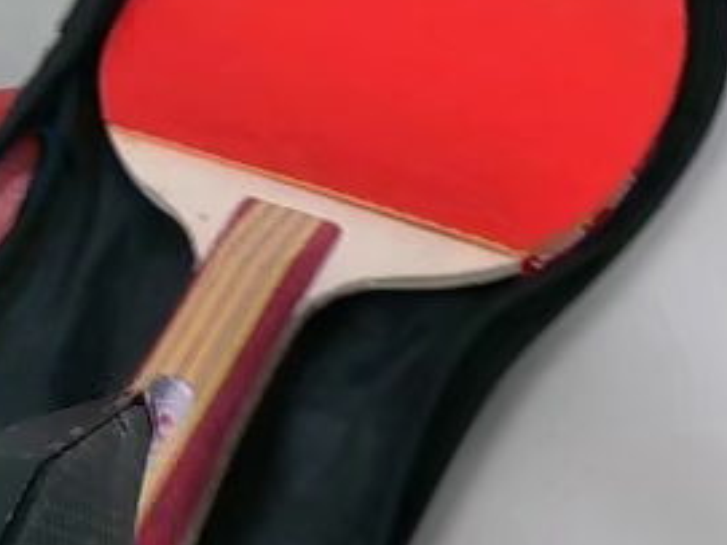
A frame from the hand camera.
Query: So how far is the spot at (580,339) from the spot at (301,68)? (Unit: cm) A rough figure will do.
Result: 10 centimetres
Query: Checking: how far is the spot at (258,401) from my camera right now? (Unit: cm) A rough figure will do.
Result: 24 centimetres
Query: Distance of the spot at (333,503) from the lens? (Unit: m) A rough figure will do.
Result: 0.23 metres
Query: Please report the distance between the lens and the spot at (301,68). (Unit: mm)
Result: 288 millimetres
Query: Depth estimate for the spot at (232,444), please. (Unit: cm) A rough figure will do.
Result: 23 centimetres
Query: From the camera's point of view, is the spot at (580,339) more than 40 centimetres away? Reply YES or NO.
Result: NO
